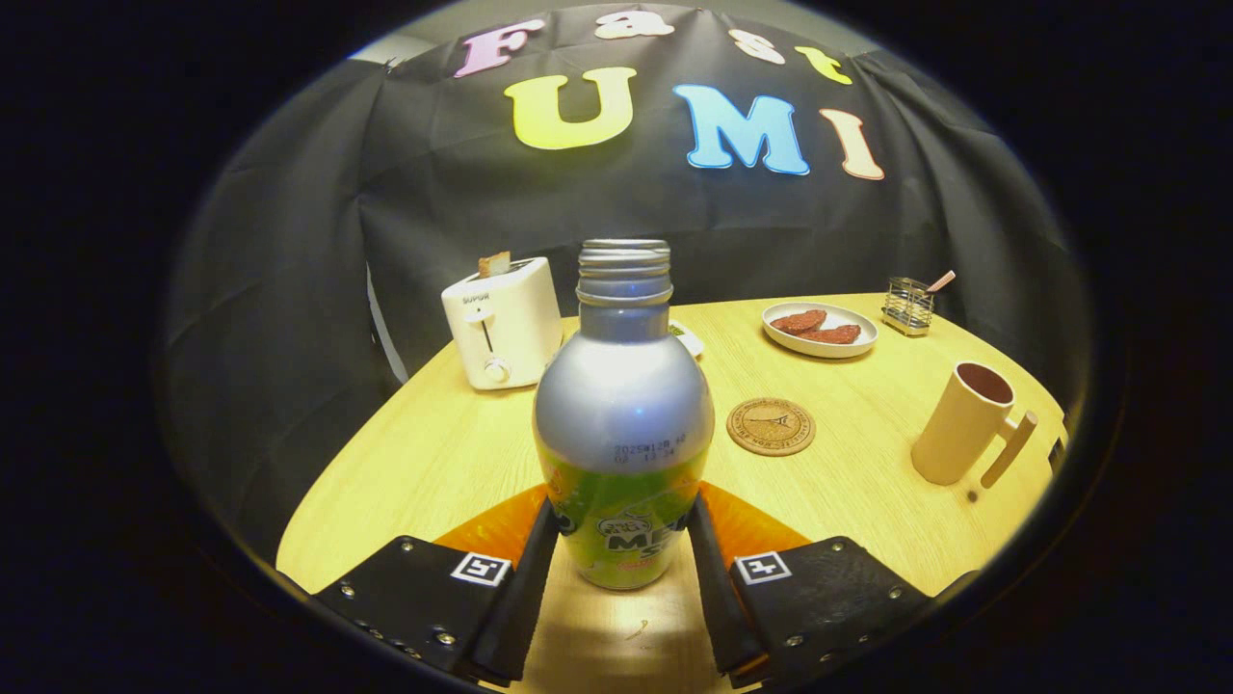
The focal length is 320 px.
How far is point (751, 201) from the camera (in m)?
0.60
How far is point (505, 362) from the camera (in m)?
0.37
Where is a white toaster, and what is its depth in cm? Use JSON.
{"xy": [500, 322], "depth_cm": 34.5}
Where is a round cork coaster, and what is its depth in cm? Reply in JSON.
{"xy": [772, 426], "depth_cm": 28.8}
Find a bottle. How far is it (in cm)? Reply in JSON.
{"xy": [622, 413], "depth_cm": 8.3}
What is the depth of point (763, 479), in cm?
23.3
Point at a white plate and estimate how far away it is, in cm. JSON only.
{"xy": [821, 343], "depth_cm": 38.1}
